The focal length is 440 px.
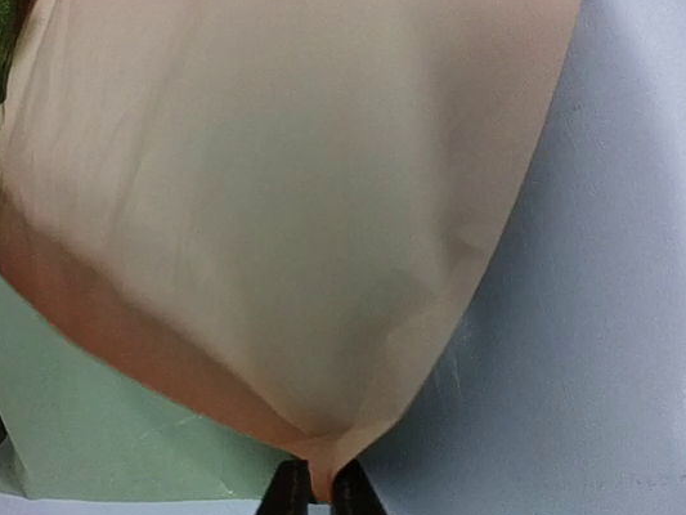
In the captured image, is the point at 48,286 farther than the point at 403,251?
Yes

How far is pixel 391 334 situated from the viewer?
9.5cm

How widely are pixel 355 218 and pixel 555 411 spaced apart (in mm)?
61

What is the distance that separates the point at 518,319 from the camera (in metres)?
0.084

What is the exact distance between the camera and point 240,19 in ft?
0.395

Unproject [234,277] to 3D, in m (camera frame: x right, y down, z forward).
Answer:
(-0.029, 0.005, 0.118)

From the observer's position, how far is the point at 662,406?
6.8cm

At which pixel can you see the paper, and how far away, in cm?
(277, 177), 11.2 cm

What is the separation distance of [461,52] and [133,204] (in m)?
0.115

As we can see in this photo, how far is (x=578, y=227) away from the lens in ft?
0.257

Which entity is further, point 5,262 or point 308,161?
point 5,262

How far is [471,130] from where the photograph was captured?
3.49 inches

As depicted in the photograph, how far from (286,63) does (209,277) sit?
0.064 m

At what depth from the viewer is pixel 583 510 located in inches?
2.91

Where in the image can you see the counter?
(636, 268)

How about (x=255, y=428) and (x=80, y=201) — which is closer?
(x=255, y=428)

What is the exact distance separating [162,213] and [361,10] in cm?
8.5

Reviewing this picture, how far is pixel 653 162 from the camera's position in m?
0.071

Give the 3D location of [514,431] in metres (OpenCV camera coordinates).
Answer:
(0.036, 0.036, 0.083)
